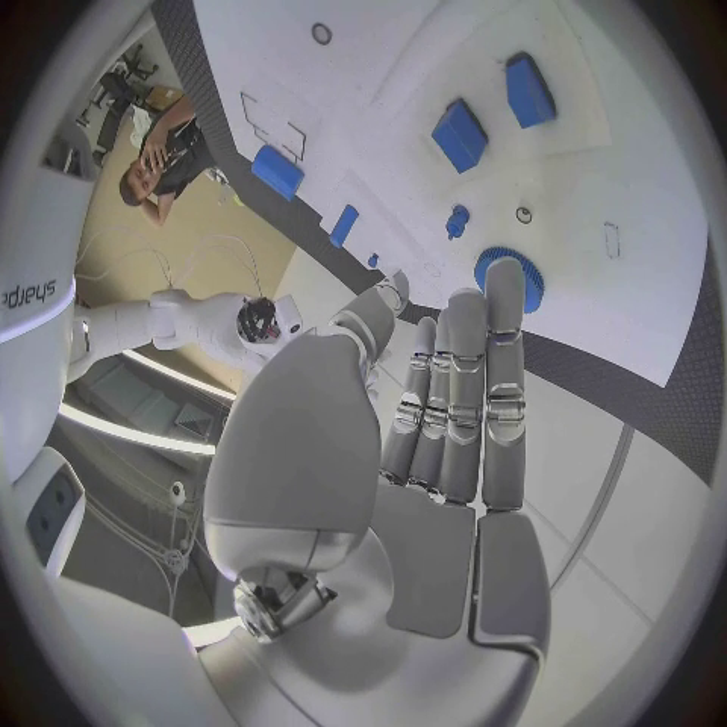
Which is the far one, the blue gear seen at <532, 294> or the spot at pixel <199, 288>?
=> the spot at pixel <199, 288>
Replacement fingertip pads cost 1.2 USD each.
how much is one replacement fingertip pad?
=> One replacement fingertip pad costs 1.2 USD.
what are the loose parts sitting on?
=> a white tabletop
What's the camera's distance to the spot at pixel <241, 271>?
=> 1.434 m
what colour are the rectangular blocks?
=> blue
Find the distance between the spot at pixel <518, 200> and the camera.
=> 0.083 m
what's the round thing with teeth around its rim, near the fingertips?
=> a gear
